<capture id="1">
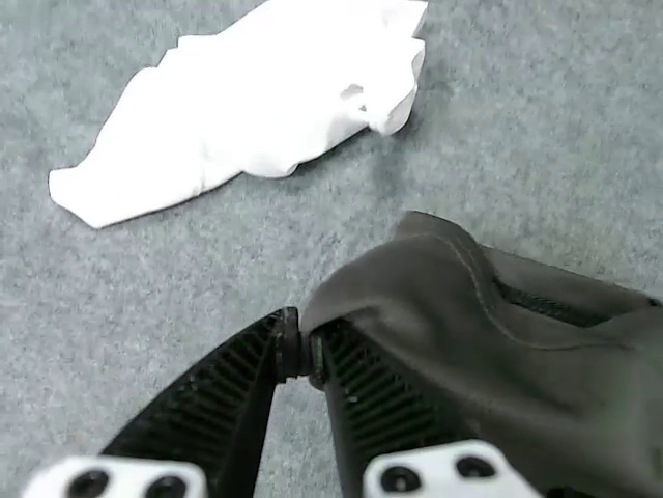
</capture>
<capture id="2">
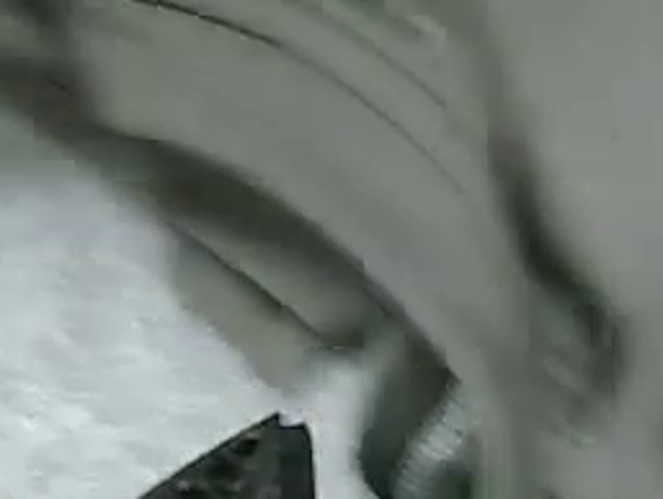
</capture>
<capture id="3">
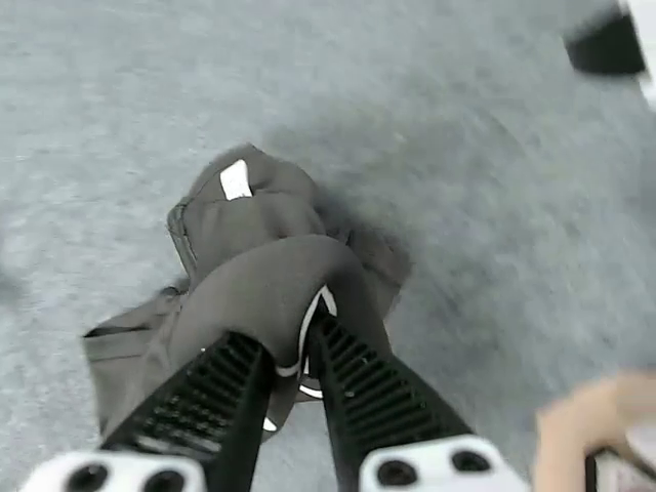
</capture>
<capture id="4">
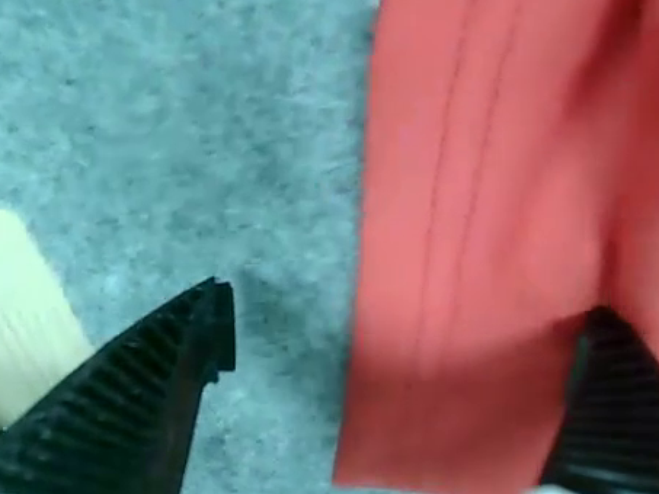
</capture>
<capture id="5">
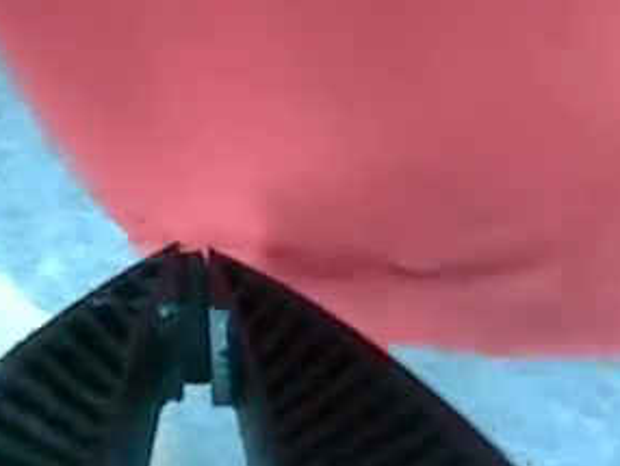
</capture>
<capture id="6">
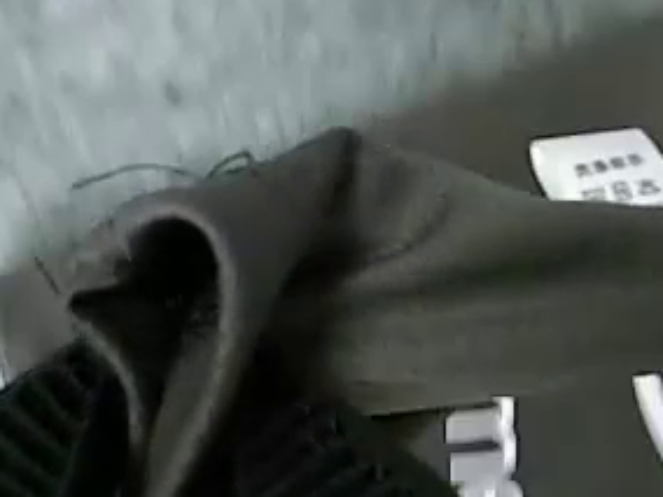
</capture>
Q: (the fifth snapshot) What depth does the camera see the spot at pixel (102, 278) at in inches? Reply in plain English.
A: Estimated at 7.7 inches.
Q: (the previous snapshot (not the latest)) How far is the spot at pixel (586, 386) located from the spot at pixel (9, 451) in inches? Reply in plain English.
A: They're about 5.0 inches apart.
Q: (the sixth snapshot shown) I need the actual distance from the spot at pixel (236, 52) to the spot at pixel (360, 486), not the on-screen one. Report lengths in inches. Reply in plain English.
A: That's roughly 3.8 inches.
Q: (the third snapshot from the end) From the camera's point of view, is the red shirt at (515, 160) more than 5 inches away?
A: No.
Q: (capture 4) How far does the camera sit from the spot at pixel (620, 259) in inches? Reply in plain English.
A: Its depth is about 4.3 inches.
